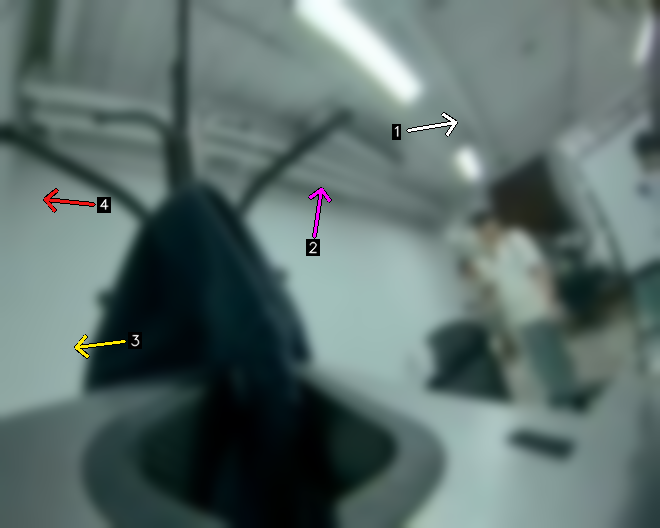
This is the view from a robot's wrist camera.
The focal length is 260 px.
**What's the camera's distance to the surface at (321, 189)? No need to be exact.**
That's 2.7 m.

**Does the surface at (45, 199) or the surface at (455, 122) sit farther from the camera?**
I'd go with the surface at (455, 122).

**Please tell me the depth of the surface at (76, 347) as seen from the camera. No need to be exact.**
It's 0.8 m away.

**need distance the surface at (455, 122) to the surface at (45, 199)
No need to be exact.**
Just about 3.8 m.

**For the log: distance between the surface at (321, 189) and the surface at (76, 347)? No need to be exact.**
Roughly 2.5 m in a straight line.

